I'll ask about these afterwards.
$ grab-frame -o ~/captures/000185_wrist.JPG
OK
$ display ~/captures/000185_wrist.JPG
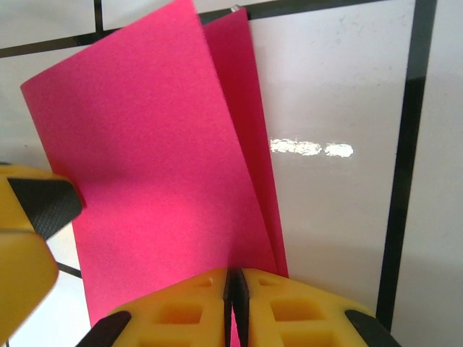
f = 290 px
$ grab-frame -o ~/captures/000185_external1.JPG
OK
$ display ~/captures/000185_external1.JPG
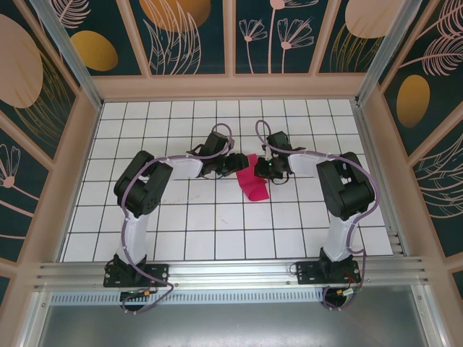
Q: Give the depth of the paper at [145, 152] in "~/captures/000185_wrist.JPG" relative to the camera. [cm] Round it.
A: 10 cm.
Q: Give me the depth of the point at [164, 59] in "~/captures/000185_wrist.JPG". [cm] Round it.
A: 9 cm.
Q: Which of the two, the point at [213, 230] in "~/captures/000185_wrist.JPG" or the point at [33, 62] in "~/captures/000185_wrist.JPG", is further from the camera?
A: The point at [33, 62] in "~/captures/000185_wrist.JPG".
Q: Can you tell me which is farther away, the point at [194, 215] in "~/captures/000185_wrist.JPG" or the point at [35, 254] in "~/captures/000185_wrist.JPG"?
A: The point at [194, 215] in "~/captures/000185_wrist.JPG".
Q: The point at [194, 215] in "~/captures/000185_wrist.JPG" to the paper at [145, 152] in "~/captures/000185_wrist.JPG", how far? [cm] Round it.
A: 3 cm.
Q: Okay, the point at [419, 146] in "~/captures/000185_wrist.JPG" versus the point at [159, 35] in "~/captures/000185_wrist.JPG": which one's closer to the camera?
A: The point at [419, 146] in "~/captures/000185_wrist.JPG".
